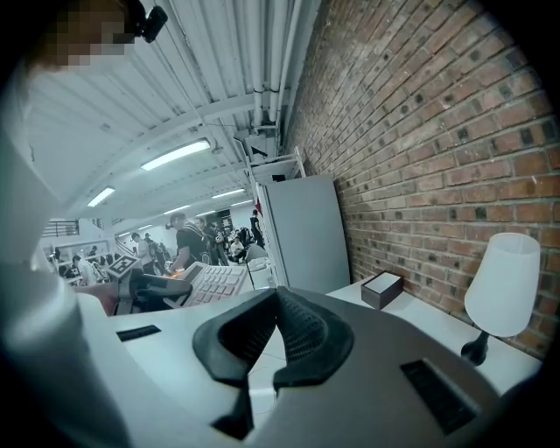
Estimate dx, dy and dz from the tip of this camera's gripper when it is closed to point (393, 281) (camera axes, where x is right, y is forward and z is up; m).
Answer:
(0.563, 0.384, -0.238)

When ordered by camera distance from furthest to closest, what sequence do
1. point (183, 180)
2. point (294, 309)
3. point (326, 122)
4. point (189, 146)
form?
point (183, 180)
point (189, 146)
point (326, 122)
point (294, 309)

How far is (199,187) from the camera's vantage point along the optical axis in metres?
3.223

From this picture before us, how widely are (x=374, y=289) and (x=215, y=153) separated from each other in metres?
2.431

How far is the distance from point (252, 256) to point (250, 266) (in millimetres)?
218

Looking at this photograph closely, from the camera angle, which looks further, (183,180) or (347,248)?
(183,180)

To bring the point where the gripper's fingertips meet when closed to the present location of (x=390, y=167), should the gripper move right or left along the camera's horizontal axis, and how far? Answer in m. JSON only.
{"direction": "right", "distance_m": 0.518}

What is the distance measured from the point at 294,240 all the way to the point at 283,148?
203.6cm

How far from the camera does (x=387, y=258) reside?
60.5 cm

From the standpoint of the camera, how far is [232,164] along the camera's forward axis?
3.152 meters

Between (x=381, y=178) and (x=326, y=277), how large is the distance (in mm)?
745

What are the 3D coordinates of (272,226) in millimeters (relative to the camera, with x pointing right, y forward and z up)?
(-41, 875, -31)

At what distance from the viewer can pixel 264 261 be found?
236.7 cm

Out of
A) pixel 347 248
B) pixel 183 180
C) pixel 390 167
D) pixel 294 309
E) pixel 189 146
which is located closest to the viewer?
pixel 294 309

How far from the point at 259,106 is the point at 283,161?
679mm

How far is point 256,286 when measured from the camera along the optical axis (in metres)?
2.377

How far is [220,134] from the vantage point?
1945 millimetres

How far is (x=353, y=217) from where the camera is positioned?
86.2cm

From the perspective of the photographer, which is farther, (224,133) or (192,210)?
(192,210)

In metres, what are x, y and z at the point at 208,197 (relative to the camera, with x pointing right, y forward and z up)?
(-1.882, 3.284, 0.652)

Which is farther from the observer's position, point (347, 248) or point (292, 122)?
point (292, 122)

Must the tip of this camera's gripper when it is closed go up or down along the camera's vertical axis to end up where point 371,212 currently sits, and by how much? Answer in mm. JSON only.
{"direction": "up", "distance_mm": 108}

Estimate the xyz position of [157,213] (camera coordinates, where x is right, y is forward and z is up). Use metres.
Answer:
(-3.521, 3.062, 0.222)

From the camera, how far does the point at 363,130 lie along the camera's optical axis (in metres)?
0.546

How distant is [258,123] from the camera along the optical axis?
1.554m

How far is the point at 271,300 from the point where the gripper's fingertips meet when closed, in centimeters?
1.4

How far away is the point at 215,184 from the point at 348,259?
11.350 ft
